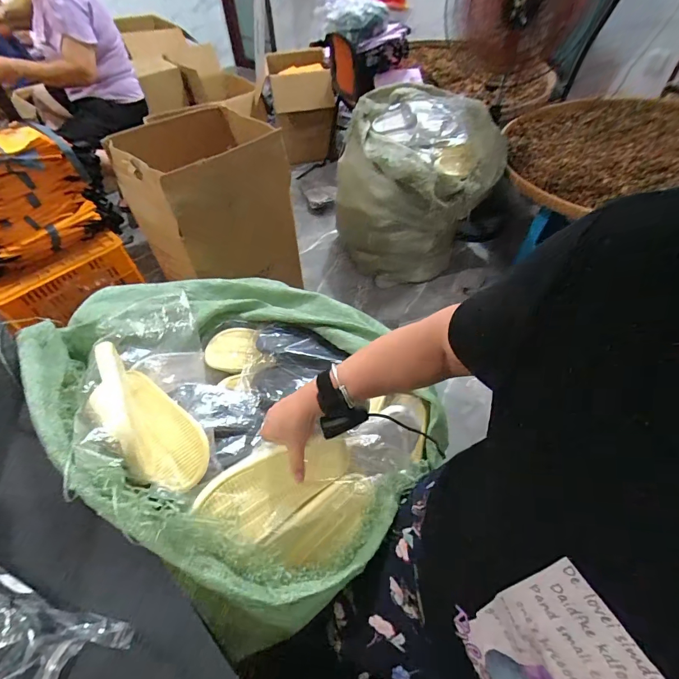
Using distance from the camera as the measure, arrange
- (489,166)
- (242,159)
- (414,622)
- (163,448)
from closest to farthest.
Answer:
(414,622)
(163,448)
(242,159)
(489,166)

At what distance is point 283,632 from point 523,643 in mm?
310

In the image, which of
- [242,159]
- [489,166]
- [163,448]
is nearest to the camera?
[163,448]

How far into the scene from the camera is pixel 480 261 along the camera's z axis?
1.996 m

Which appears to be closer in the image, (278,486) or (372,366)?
(372,366)

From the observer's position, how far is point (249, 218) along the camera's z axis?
129.3 centimetres

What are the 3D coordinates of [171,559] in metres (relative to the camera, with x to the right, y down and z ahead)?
(-0.176, 0.230, 0.382)

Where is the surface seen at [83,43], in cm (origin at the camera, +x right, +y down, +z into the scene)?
(-98.5, -113.8, 140.2)

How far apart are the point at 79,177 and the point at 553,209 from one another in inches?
66.55

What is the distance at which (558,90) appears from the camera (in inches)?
79.24

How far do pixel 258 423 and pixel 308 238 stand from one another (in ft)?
4.508

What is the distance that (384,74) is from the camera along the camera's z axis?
1909 mm

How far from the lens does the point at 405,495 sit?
539mm

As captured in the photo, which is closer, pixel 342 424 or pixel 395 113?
pixel 342 424

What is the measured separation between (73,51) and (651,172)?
2287mm

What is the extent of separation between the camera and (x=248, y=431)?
70.7 centimetres

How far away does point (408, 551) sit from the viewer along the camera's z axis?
47.2cm

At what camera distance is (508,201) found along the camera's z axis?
1707mm

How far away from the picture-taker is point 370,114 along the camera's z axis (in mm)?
1452

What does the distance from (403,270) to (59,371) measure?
1.411 m

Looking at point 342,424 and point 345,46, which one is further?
point 345,46

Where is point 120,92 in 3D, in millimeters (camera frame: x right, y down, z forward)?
(-989, -1116, 1646)

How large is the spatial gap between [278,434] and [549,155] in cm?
172.8
